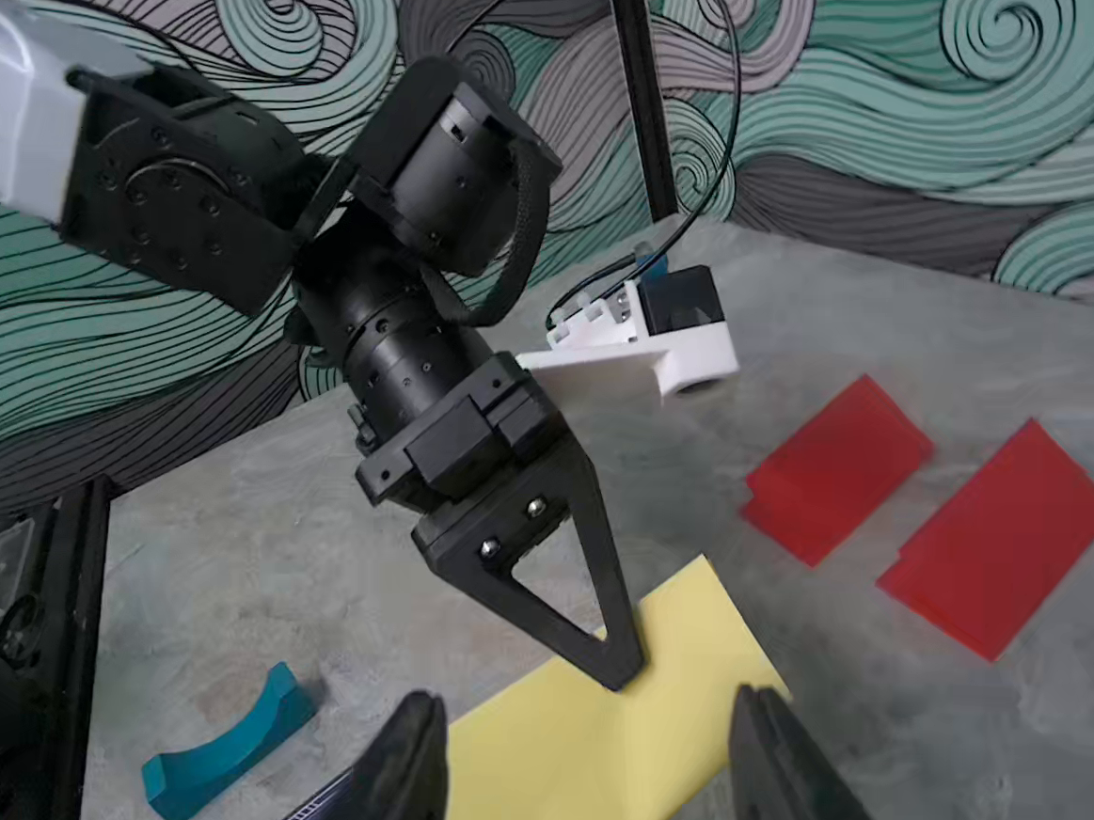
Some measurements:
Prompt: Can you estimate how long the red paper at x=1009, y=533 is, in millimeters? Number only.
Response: 115

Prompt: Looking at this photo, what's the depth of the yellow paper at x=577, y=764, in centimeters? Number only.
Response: 20.4

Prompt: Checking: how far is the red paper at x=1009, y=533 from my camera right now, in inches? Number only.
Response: 12.4

